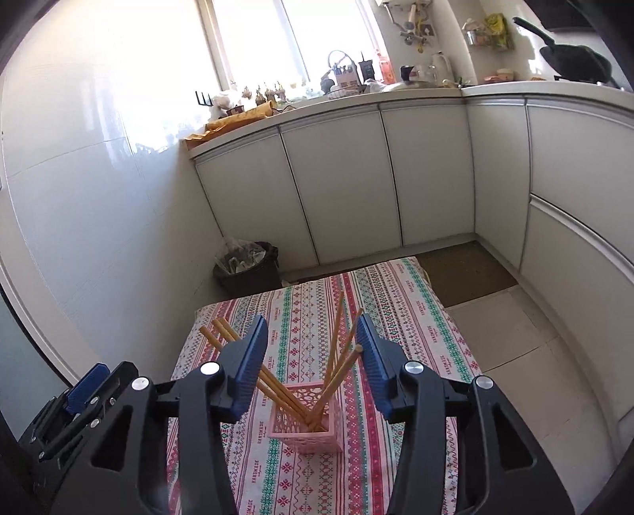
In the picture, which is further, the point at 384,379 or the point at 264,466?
the point at 264,466

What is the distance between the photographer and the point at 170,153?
2.471 ft

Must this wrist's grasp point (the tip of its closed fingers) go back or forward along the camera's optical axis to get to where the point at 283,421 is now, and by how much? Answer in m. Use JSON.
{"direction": "forward", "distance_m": 0.132}

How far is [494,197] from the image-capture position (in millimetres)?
782

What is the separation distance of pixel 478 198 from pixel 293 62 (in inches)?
53.85

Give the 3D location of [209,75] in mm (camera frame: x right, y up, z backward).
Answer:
(-657, 1185, -1104)

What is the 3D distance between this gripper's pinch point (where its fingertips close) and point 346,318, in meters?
0.385

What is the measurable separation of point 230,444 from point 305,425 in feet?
0.514

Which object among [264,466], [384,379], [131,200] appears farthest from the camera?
[131,200]

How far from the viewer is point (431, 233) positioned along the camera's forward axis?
1060 mm

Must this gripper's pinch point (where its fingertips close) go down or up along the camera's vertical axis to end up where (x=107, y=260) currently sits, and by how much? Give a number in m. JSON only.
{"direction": "up", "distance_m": 0.040}

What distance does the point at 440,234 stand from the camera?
1059mm

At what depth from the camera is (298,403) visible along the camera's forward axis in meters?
0.277

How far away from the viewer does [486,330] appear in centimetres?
66.5

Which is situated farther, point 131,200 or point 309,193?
point 309,193

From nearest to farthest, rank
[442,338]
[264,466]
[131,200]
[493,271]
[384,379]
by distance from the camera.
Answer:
[384,379] < [264,466] < [442,338] < [131,200] < [493,271]

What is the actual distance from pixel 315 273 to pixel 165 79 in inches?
46.21

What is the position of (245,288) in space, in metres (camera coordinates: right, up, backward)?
(-0.255, -0.101, -0.905)

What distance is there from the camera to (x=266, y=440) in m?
0.305

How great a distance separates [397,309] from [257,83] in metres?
1.538

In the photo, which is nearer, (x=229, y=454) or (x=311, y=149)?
(x=229, y=454)

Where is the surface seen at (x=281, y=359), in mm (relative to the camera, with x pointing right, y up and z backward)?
(-61, -188, -448)

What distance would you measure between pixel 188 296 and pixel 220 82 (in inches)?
56.24

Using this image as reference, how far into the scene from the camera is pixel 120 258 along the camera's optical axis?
19.23 inches

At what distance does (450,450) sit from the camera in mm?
213

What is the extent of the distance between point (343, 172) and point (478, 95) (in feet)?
2.197

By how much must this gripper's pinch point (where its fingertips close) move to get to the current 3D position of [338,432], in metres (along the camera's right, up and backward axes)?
(0.033, -0.186, -0.134)
